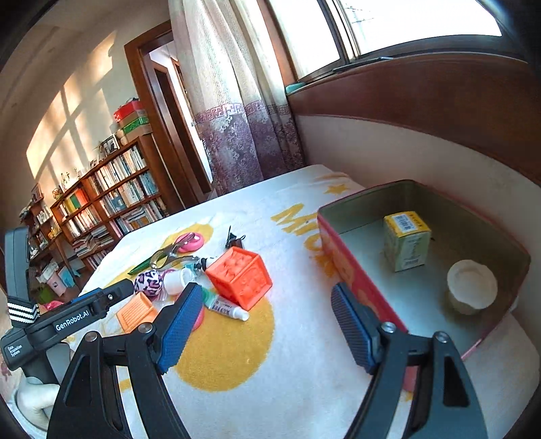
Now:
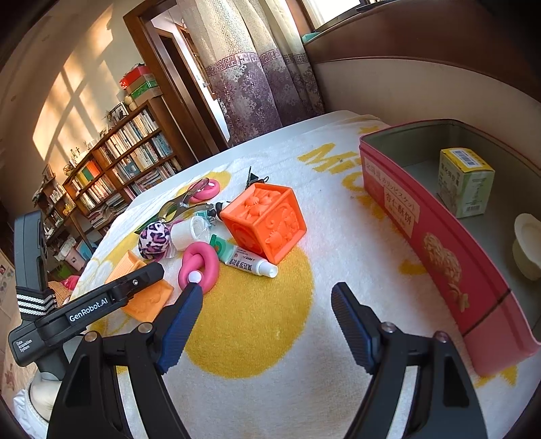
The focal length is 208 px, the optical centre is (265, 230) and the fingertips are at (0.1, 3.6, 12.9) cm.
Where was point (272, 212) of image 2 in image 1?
[245, 272]
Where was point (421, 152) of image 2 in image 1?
[374, 212]
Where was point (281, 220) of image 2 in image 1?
[251, 278]
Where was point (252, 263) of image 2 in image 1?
[229, 309]
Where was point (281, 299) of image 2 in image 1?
[251, 335]
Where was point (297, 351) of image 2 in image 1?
[262, 372]
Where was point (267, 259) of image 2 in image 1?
[241, 307]
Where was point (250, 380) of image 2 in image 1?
[227, 393]
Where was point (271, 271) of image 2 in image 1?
[244, 315]
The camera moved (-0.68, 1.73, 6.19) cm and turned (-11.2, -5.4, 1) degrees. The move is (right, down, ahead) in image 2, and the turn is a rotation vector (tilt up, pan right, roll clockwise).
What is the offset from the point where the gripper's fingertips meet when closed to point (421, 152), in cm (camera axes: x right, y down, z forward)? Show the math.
In image 1: (374, 212)
Lens distortion: too large to triangulate
Depth by eye ≈ 20.0 cm
Right of the camera ≈ 20.3 cm
Down from the camera ≈ -10.3 cm
Offset = (right, down, depth) − fingertips = (20.3, -10.3, 20.0) − (0.1, 3.6, 12.9) = (20.2, -13.9, 7.1) cm
Would closing now pinch that exact spot? no
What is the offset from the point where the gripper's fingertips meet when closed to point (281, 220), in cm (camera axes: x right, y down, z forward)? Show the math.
In image 1: (251, 278)
Lens distortion: small
Corrected for the turn = (251, 278) rotated by (11.2, 5.4, -1) degrees = (271, 237)
Shift in y = 237 − 220 = 17 px
Pixels from centre = 237 − 230 = 7 px
Depth = (focal length × move down − pixels from centre × move ahead) / shift = (208 × 1.73 − 7 × 6.19) / 17 = (359.84 − 43.33) / 17 = 316.51 / 17 = 18.6 cm
Right of the camera = (x − centre x) × depth / focal length = (281 − 265) × 18.6 / 208 = 1.4 cm
Down from the camera = (y − centre y) × depth / focal length = (220 − 230) × 18.6 / 208 = -0.9 cm
Offset = (right, down, depth) − fingertips = (1.4, -0.9, 18.6) − (0.1, 3.6, 12.9) = (1.3, -4.5, 5.7) cm
Would closing now pinch that exact spot? no
